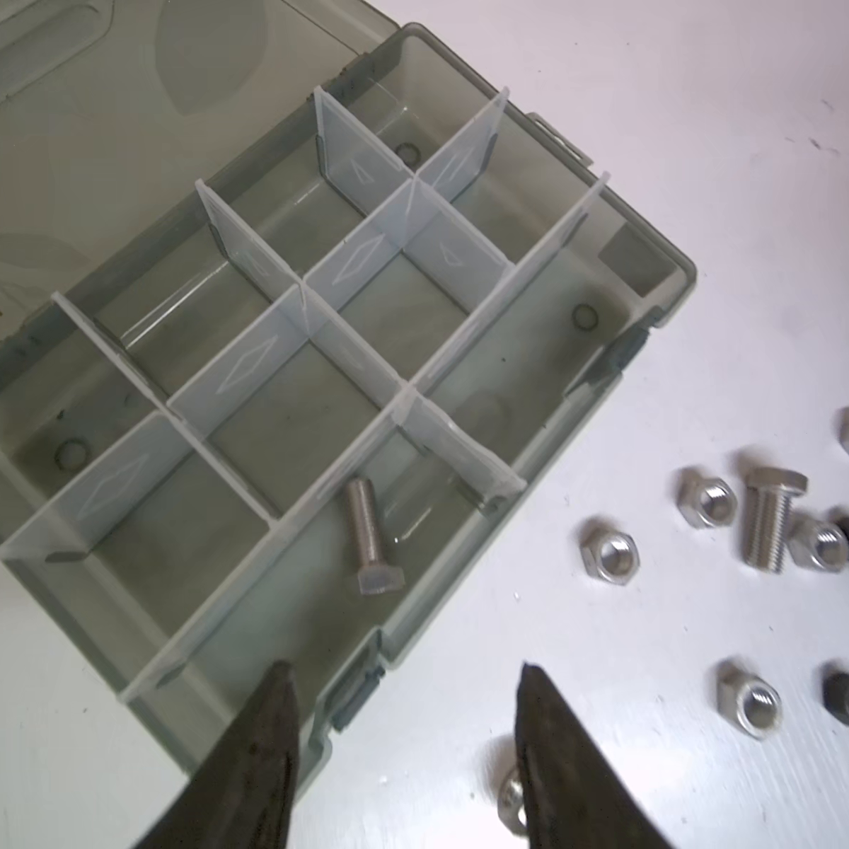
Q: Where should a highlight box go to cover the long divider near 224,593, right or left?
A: left
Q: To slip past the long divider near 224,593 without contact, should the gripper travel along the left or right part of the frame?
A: right
